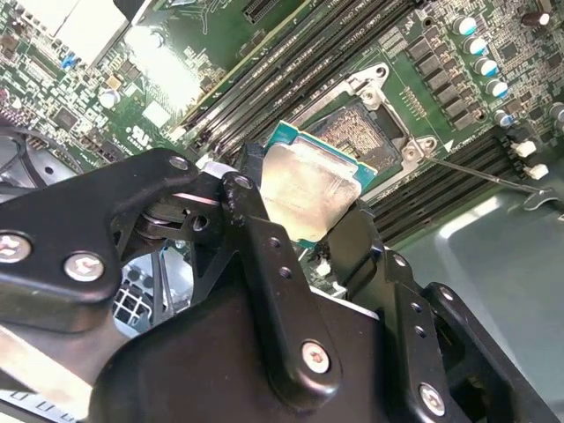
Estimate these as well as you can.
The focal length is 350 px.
What's the z-distance of the thin metal lever at 480,174 from the camera? Tell me briefly.
Close to 221 mm.
For this image, is the camera closer to the cpu at 313,194 or not, when compared with the point at 143,172?
No.
Check whether the distance from the camera to the point at 404,366 exceeds 100 mm.
No.
How far does the camera sit from the point at 333,48? Tell me briefly.
186 mm or so.
